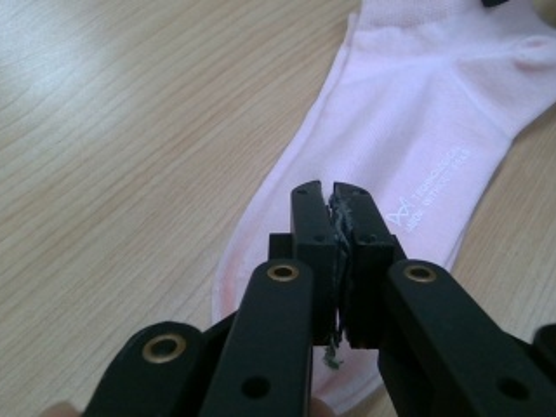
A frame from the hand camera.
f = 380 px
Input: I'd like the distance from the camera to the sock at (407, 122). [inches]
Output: Somewhere near 6.0in.
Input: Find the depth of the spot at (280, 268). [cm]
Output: That's 7.6cm.
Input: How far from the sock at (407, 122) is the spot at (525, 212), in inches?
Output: Around 2.3in, point to point.
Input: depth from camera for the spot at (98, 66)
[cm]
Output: That's 17.2cm.
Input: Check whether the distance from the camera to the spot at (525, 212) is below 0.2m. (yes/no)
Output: yes
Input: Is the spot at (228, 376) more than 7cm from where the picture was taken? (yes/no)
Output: no
